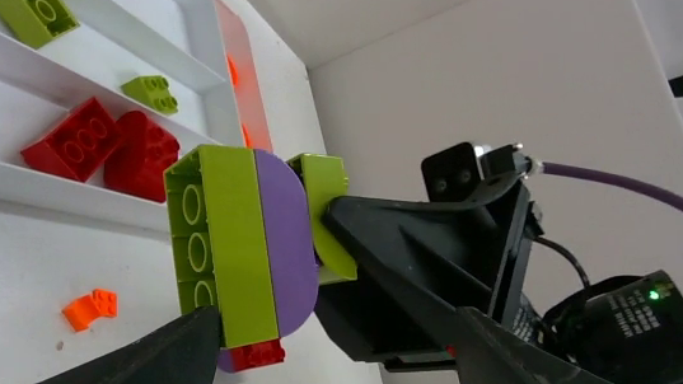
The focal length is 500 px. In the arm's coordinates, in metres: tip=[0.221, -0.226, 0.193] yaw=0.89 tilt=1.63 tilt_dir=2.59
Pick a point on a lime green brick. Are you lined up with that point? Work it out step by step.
Lime green brick: pixel (33, 10)
Spot straight below the gripper: (263, 341)
Gap right in the image ≈ -0.101 m
Gap up in the image ≈ 0.226 m
Image right, in the arm's axes = (cos(yaw), sin(yaw)) = (cos(0.89), sin(0.89)) = (0.629, 0.777)
Image up, in the arm's axes = (-sin(yaw), cos(yaw)) = (-0.777, 0.629)
Move = gap right × image right + gap up × image up = -0.101 × (0.629, 0.777) + 0.226 × (-0.777, 0.629) = (-0.239, 0.064) m
Target = tip + move = (0.221, -0.226) + (-0.239, 0.064) = (-0.018, -0.162) m
Distance to move = √((-0.239)² + 0.064²) = 0.247 m
Lined up (within 0.02 m)? 0.247 ≥ 0.02, so no
